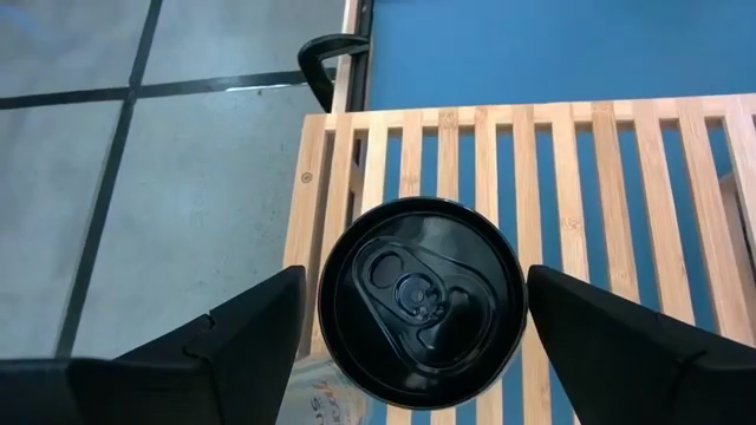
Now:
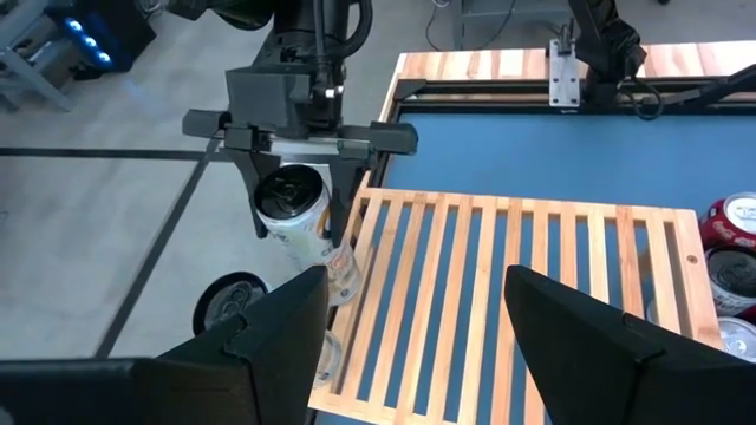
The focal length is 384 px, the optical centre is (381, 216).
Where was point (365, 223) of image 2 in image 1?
[368, 170]
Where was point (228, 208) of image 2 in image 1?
[173, 151]
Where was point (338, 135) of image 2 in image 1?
moved
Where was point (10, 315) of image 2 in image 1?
out of view
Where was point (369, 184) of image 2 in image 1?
[348, 106]
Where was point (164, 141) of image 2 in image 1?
[74, 78]
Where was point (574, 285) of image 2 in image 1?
[723, 231]
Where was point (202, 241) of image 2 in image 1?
[151, 193]
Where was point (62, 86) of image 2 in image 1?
out of view
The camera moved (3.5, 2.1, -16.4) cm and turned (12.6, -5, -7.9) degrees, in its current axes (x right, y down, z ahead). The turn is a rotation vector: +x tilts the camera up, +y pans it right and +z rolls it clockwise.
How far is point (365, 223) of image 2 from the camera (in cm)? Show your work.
Match in image 1: (368, 170)
Lens distortion: small
With the camera's turn undone = (368, 170) rotated by (-12.6, 5, 7.9) degrees = (402, 256)
Parallax in x = 402 - 365 = 37 px
Pixels from centre = 402 - 381 = 21 px
Depth = (focal length * move right - pixels from centre * move ahead) / parallax = (384 * 3.5 - 21 * (-16.4)) / 37 = (1344 - (-344.4)) / 37 = 1688.4 / 37 = 45.6 cm
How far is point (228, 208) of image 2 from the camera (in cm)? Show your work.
Match in image 1: (173, 151)
Lens distortion: small
With the camera's turn undone = (173, 151) rotated by (-12.6, 5, 7.9) degrees = (222, 213)
Parallax in x = 222 - 228 = -6 px, too small to triangulate
Depth by eye ~ 182.8 cm
